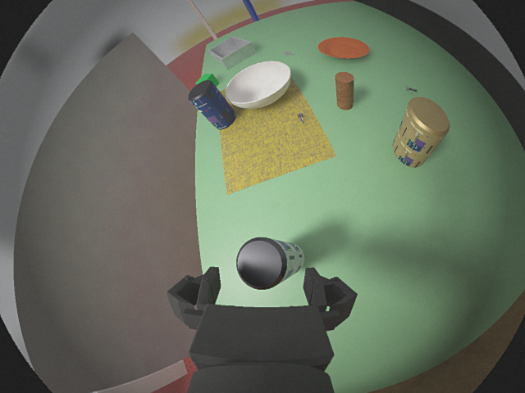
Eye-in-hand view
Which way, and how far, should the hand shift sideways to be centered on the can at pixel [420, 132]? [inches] It comes to 8.5 in to the right.
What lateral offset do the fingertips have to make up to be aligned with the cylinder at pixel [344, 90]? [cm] Just about 15.5 cm to the right.
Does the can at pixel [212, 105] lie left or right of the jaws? For the can at pixel [212, 105], it's left.
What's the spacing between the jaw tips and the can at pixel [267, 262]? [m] Something like 0.017 m.
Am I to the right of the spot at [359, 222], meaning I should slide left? no
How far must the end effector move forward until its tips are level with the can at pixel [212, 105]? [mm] 240 mm forward.
